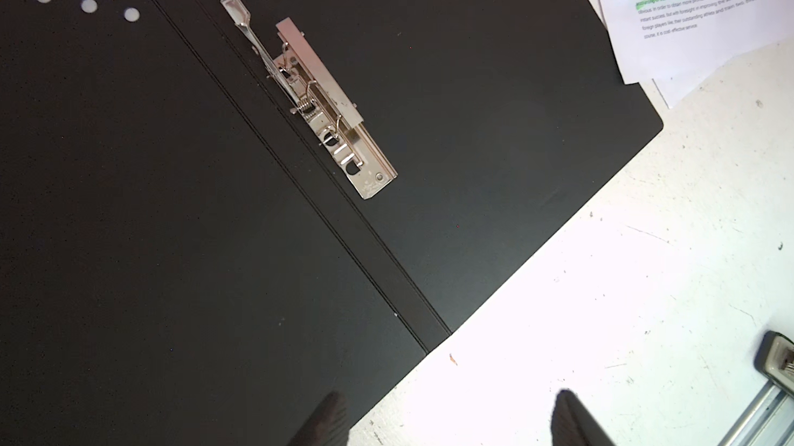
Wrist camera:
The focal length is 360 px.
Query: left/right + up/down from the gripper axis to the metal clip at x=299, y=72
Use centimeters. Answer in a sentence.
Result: In gripper coordinates, pointing the fingers straight at the metal clip at x=299, y=72 calls for a shift of 9.1 centimeters to the left and 5.8 centimeters up.
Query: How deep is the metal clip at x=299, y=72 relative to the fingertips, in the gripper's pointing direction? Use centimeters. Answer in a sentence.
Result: Along the gripper's pointing direction, the metal clip at x=299, y=72 lies ahead of the fingertips by 18.8 centimeters.
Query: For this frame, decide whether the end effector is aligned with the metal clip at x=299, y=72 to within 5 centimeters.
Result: No.
